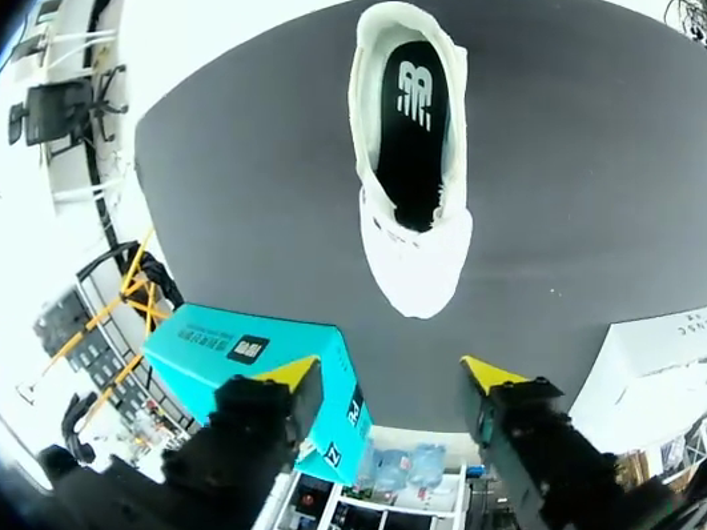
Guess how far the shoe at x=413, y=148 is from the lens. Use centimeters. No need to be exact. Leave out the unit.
22
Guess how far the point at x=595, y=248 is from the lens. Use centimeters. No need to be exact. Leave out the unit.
23
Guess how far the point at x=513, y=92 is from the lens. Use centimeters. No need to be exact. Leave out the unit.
19
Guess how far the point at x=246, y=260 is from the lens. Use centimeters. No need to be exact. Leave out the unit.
41
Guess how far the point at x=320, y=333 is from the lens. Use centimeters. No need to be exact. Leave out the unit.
40
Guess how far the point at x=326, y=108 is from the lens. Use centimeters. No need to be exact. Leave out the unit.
26
